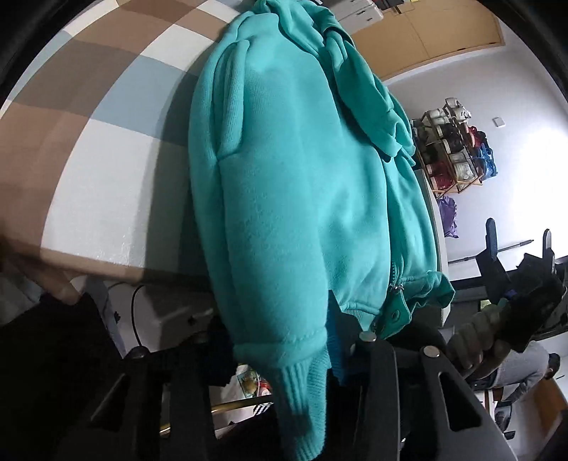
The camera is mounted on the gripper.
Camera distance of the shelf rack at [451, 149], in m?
0.990 m.
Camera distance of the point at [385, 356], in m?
0.065 m.
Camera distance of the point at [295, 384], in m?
0.066 m.
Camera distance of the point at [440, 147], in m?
1.092 m.
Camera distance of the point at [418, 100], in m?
1.357 m.
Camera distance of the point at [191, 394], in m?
0.048 m.
